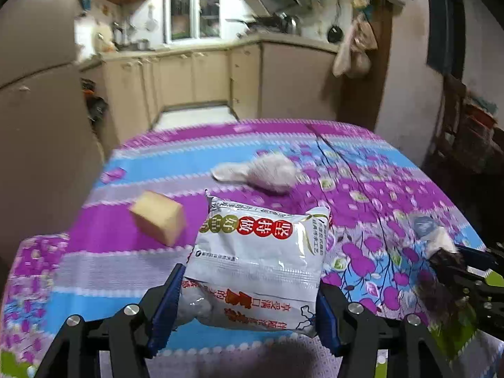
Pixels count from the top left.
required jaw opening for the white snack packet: 0.06m
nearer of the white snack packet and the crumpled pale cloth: the white snack packet
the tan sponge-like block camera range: 0.17m
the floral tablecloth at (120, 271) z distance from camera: 0.16m
